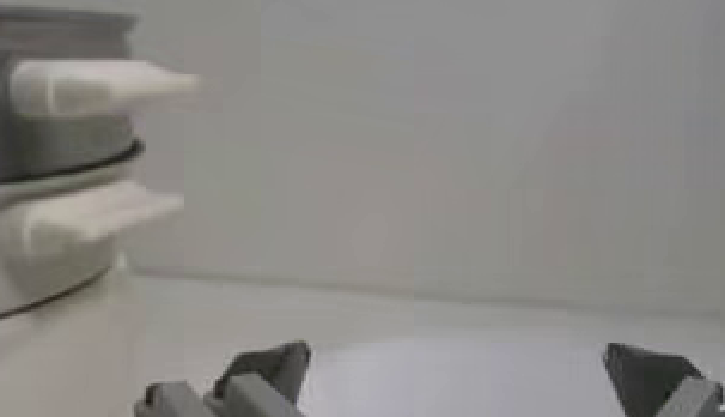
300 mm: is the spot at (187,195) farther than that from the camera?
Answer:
Yes
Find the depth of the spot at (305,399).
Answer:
Roughly 421 mm
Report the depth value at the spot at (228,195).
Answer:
Roughly 678 mm
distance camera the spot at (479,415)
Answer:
Roughly 442 mm
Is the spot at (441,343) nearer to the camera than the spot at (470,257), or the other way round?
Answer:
The spot at (441,343)
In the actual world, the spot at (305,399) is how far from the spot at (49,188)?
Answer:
Roughly 168 mm
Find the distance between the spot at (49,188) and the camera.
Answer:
Roughly 348 mm
